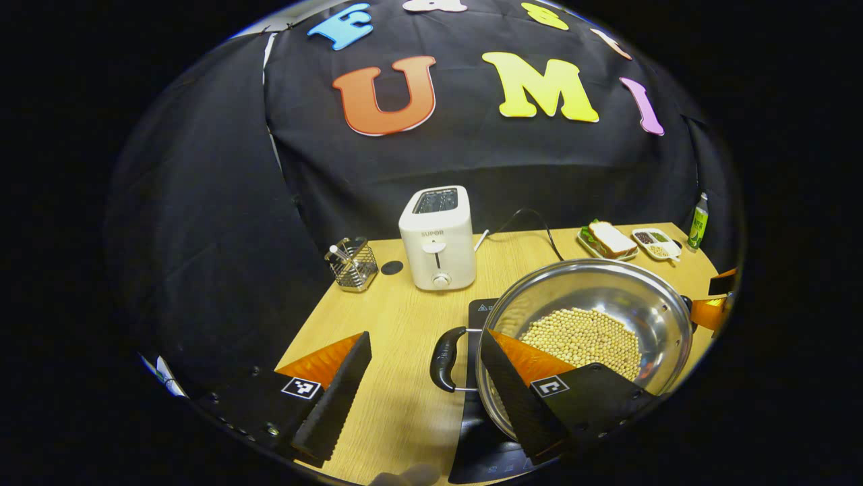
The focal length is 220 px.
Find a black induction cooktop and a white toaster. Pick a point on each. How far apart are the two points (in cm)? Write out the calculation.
Black induction cooktop: at (480, 309), depth ≈ 27.6 cm
White toaster: at (438, 235), depth ≈ 31.0 cm
Gap across the image ≈ 12.7 cm
Depth gap = 31.0 − 27.6 = 3.4 cm
Total distance = √(gap across the image² + depth gap²) = √(12.7² + 3.4²) = 13.1 cm
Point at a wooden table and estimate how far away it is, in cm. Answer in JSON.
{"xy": [398, 317], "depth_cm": 33.8}
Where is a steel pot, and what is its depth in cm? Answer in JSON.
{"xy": [607, 283], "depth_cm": 21.1}
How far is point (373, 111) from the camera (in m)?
0.46
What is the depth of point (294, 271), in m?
0.58
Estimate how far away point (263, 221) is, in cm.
47.4
